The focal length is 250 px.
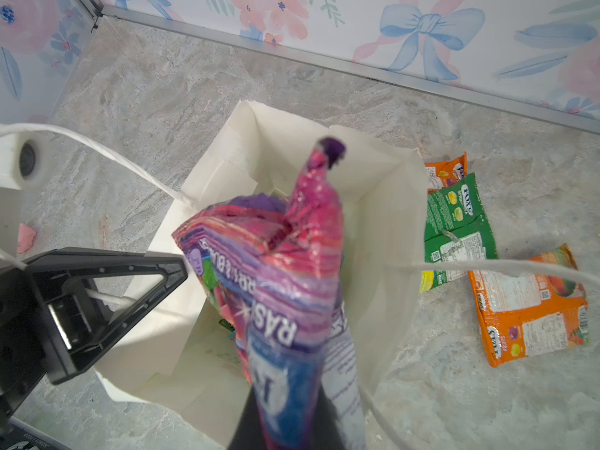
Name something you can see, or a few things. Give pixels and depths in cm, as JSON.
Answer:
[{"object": "green packet", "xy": [460, 233], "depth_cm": 37.7}, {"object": "orange packet", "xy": [528, 311], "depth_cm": 35.8}]

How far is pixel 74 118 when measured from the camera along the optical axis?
473 millimetres

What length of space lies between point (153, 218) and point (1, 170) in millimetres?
328

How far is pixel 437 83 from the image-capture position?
18.72 inches

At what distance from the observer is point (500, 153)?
0.442 metres

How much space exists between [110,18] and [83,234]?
0.443 m

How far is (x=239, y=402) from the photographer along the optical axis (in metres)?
0.203

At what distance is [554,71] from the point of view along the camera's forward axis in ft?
1.373

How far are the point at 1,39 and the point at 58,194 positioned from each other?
0.282 m

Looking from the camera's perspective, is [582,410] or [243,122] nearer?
[243,122]

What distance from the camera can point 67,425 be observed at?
374 mm

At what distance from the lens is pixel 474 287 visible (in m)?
0.373

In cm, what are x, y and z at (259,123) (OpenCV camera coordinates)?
(-3.1, -6.9, 18.2)

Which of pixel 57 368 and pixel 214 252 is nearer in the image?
pixel 214 252

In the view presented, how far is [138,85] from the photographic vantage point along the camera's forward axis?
0.483 metres

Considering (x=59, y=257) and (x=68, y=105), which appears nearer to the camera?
(x=59, y=257)

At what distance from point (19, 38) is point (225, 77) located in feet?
1.308

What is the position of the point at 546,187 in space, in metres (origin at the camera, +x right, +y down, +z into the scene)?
(0.392, -0.056, 0.429)
